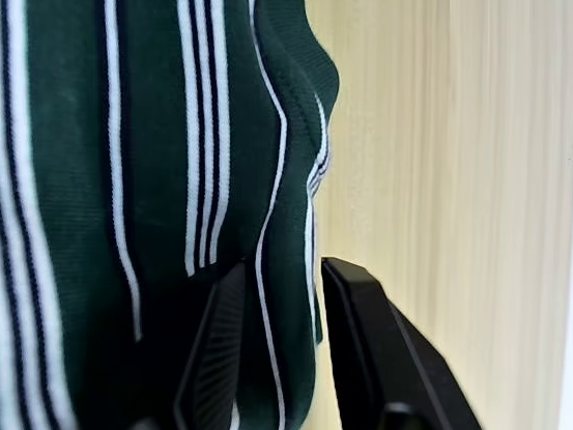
What's the camera's distance to the surface at [19, 375]? Reply in plain English. Answer: From the viewpoint of this photo, the surface at [19, 375] is 58 millimeters away.
What's the camera's distance to the surface at [297, 265]? Reply in plain English. Answer: The surface at [297, 265] is at a depth of 105 millimeters.
Depth estimate for the surface at [395, 173], please. Reply in plain English. Answer: The surface at [395, 173] has a depth from the camera of 166 millimeters.
Distance from camera: which is greater, the surface at [147, 246] or the surface at [355, 48]? Reply in plain English. Answer: When the surface at [147, 246] and the surface at [355, 48] are compared by camera distance, the farther is the surface at [355, 48].
Report the depth value at the surface at [170, 225]. Reply in plain English. Answer: From the viewpoint of this photo, the surface at [170, 225] is 83 millimeters away.
Range to the surface at [120, 279]? Reply in plain English. Answer: Relative to the camera, the surface at [120, 279] sits at a depth of 74 millimeters.
